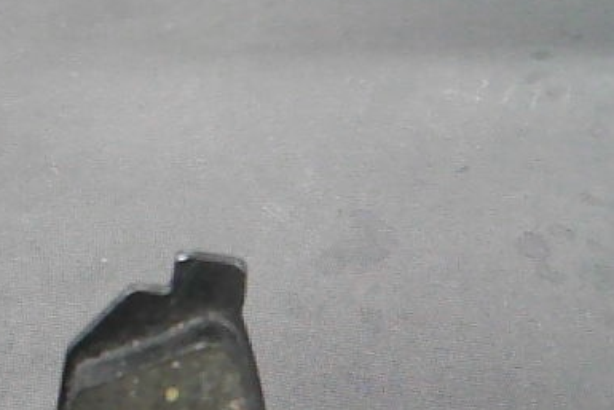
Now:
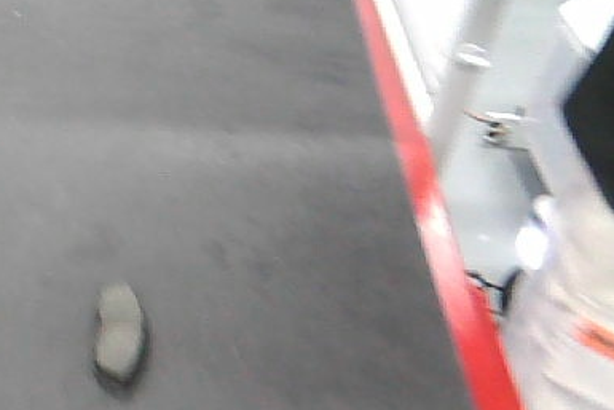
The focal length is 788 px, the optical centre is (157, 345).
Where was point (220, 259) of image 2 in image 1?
[540, 261]
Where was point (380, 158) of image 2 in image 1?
out of view
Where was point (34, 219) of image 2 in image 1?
[274, 209]
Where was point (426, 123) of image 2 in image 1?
out of view
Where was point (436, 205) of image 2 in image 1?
out of view
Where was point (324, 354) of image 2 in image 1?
out of view
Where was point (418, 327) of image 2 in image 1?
out of view
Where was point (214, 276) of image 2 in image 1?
[532, 290]
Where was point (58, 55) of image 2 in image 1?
out of view
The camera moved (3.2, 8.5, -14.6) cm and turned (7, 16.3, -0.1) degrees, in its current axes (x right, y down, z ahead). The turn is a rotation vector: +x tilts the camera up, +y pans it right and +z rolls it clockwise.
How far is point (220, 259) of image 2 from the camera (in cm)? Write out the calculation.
Same point in image 1: (540, 261)
Lens distortion: small
Without the rotation = (540, 261) rotated by (-7, -16.3, 0.1) degrees = (289, 362)
Shift in y = 362 - 259 = 103 px
Pixels from centre = 362 - 345 = 17 px
Depth = (focal length * move down - pixels from centre * move ahead) / shift = (788 * 8.5 - 17 * (-14.6)) / 103 = (6698 - (-248.2)) / 103 = 6946.2 / 103 = 67.4 cm
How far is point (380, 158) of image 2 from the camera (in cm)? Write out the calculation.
Same point in image 1: out of view, so can't triangulate
Depth by eye: about 80.8 cm
